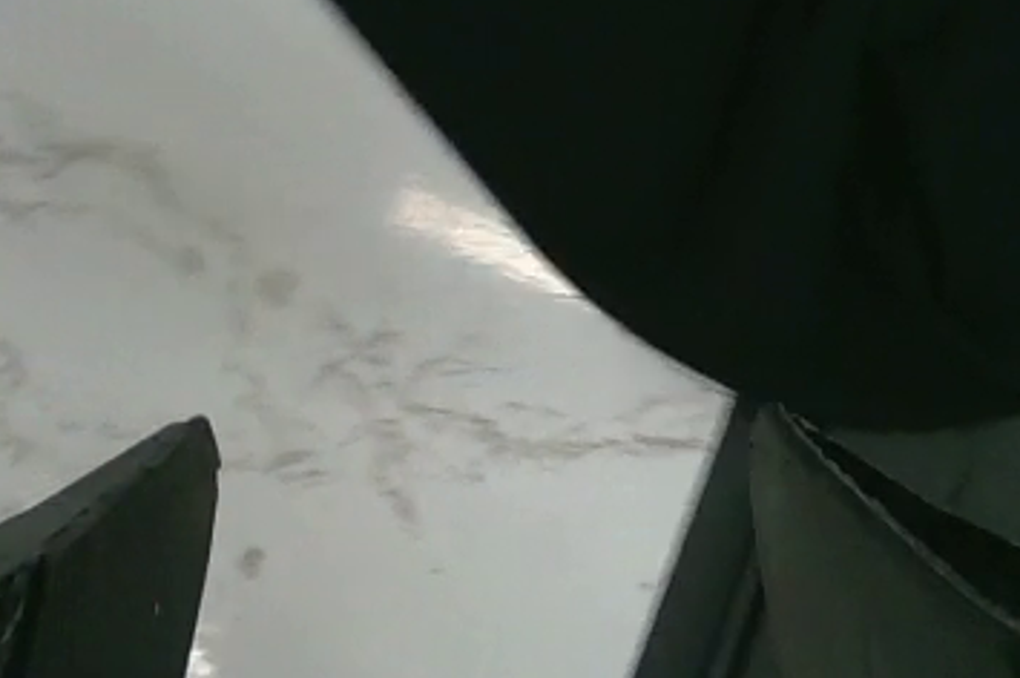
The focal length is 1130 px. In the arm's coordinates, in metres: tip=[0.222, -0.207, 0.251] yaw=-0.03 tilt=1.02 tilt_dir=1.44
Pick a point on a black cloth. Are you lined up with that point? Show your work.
Black cloth: pixel (866, 47)
Going straight down, the gripper lands at: (371, 451)
Offset right in the picture ≈ 0.192 m
Offset up in the picture ≈ 0.158 m
Picture right, in the arm's axes = (cos(yaw), sin(yaw)) = (cos(-0.03), sin(-0.03)) = (1.000, -0.030)
Picture up, in the arm's axes = (-sin(yaw), cos(yaw)) = (0.030, 1.000)
Move = offset right · picture right + offset up · picture up = 0.192 · (1.000, -0.030) + 0.158 · (0.030, 1.000) = (0.197, 0.152) m
Target = tip + move = (0.222, -0.207) + (0.197, 0.152) = (0.419, -0.055) m
Distance to move = √(0.197² + 0.152²) = 0.249 m
Lined up (within 0.02 m)? 0.249 ≥ 0.02, so no
